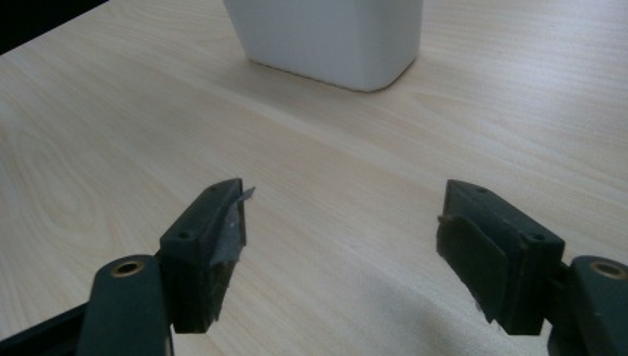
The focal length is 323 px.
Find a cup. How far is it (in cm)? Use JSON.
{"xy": [331, 37], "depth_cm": 20.5}
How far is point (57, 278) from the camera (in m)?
0.176
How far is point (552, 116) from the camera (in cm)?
18.0
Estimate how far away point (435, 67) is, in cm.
22.8
